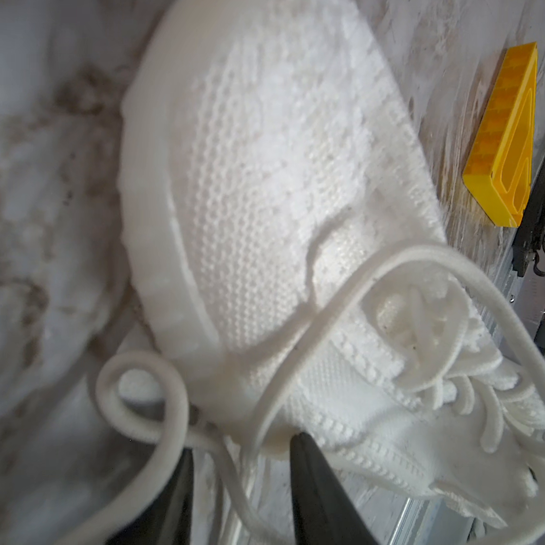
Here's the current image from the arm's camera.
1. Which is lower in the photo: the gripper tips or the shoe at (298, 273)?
the gripper tips
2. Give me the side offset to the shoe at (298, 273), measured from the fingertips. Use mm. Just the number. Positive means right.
12
